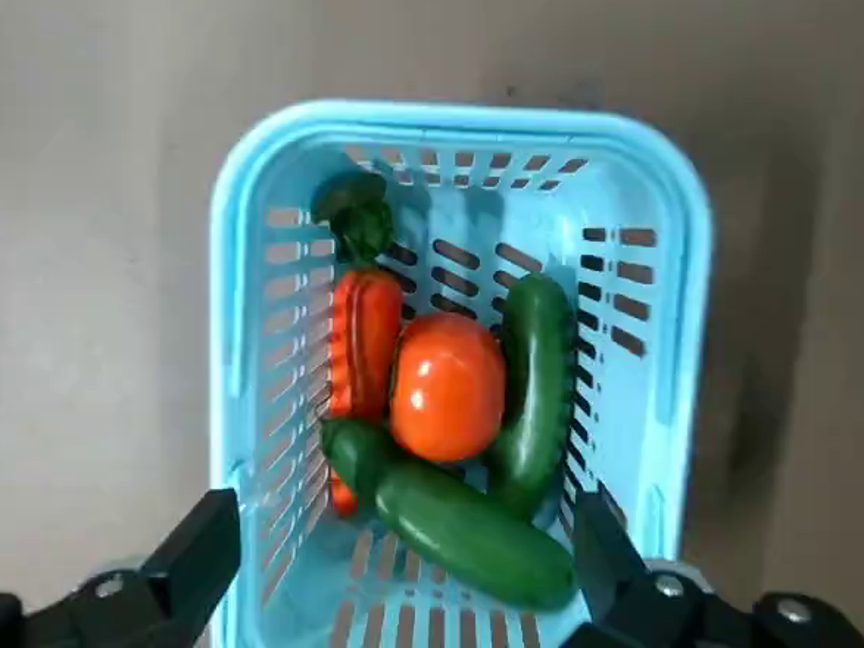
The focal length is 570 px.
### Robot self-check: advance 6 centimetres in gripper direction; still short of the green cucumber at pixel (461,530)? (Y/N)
Y

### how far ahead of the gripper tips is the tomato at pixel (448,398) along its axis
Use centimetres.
~15.7 centimetres

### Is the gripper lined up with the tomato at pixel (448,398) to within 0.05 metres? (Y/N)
Y

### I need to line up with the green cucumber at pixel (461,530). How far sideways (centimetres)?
1.9 centimetres to the right

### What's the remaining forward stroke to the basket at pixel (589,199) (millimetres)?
~161 millimetres

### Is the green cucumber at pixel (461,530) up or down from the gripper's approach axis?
down

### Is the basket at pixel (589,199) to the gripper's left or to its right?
right

